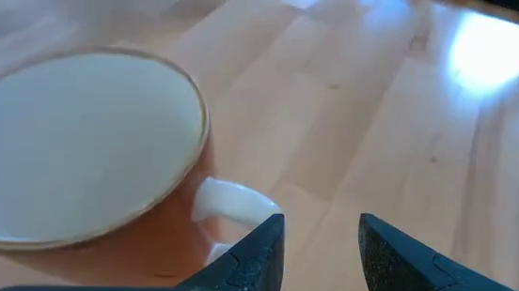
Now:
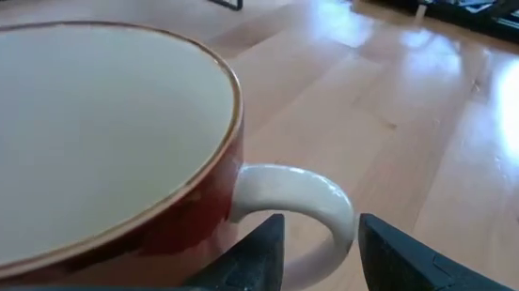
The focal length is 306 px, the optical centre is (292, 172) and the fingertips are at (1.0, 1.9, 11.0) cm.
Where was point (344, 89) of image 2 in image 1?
[293, 54]
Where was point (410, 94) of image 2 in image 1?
[355, 52]
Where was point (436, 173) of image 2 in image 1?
[369, 127]
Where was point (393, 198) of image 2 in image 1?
[329, 153]
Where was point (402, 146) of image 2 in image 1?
[342, 105]
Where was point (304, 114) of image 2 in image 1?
[255, 83]
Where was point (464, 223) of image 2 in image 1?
[388, 167]
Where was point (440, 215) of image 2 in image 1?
[368, 163]
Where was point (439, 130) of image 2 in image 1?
[376, 87]
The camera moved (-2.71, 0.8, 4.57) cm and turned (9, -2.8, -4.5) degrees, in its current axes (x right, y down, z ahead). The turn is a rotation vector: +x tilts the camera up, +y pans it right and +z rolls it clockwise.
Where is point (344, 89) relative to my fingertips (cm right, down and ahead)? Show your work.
In image 1: (293, 54)
Lens distortion: small
Without the rotation = (293, 54) rotated by (-9, 2.8, 4.5) degrees = (315, 107)
Parallax in x = 315 - 344 = -29 px
Pixels from centre = 315 - 292 = 23 px
Depth = (focal length · move right - pixels from centre · move ahead) / parallax = (306 · (-2.71) - 23 · 4.57) / (-29) = (-829.26 - 105.11) / (-29) = -934.37 / (-29) = 32.2 cm
Right of the camera = (x - centre x) · depth / focal length = (344 - 292) · 32.2 / 306 = 5.5 cm
Down from the camera = (y - centre y) · depth / focal length = (89 - 172) · 32.2 / 306 = -8.7 cm
From the fingertips = (right, down, depth) - fingertips = (5.5, -8.7, 32.2) - (1.0, 1.9, 11.0) = (4.5, -10.6, 21.2) cm
Between the fingers? no
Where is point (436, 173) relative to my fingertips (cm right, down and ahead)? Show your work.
In image 1: (369, 127)
Lens distortion: small
Without the rotation = (369, 127) rotated by (-9, 2.8, 4.5) degrees = (386, 182)
Parallax in x = 386 - 436 = -50 px
Pixels from centre = 386 - 292 = 94 px
Depth = (focal length · move right - pixels from centre · move ahead) / parallax = (306 · (-2.71) - 94 · 4.57) / (-50) = (-829.26 - 429.58) / (-50) = -1258.84 / (-50) = 25.2 cm
Right of the camera = (x - centre x) · depth / focal length = (436 - 292) · 25.2 / 306 = 11.9 cm
Down from the camera = (y - centre y) · depth / focal length = (173 - 172) · 25.2 / 306 = 0.1 cm
From the fingertips = (right, down, depth) - fingertips = (11.9, 0.1, 25.2) - (1.0, 1.9, 11.0) = (10.9, -1.8, 14.2) cm
Between the fingers? no
